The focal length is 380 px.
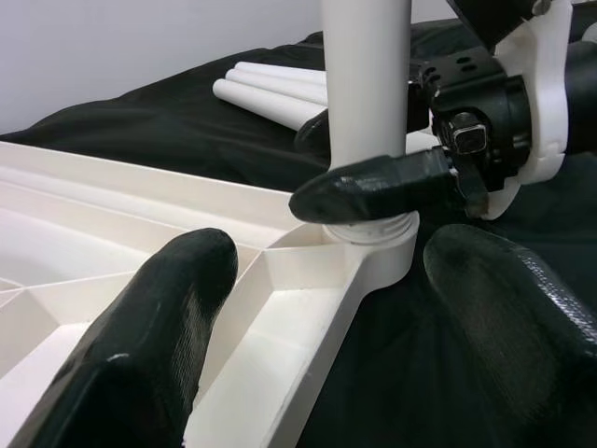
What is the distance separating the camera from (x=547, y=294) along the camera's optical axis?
6.4 cm

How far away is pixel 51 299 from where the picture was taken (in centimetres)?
20.4

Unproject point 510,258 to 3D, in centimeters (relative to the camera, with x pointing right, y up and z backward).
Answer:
(3.9, -0.7, -7.3)

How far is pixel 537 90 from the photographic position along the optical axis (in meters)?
0.135

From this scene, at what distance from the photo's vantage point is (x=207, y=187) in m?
0.244

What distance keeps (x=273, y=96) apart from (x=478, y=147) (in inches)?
12.70

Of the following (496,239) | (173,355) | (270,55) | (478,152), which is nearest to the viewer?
(173,355)

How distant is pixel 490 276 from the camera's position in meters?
0.074

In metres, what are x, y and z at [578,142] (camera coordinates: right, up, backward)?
(0.112, 0.034, -0.155)

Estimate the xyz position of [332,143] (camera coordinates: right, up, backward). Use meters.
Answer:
(0.012, 0.037, -0.174)

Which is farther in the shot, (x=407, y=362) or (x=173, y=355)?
(x=407, y=362)

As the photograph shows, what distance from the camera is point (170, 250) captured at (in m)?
0.082

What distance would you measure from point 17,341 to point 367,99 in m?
0.217

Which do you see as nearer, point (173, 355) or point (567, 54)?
point (173, 355)

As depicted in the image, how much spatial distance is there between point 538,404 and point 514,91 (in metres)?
0.118

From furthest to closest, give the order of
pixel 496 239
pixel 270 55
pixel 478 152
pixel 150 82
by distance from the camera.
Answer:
pixel 270 55 → pixel 150 82 → pixel 478 152 → pixel 496 239

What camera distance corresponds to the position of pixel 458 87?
0.146 meters

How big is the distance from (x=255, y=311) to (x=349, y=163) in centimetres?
9.0

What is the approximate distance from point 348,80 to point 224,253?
0.328ft

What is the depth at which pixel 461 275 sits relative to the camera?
0.086 metres

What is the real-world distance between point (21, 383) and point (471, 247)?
0.724 feet

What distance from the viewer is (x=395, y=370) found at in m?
0.187

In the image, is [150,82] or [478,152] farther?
[150,82]
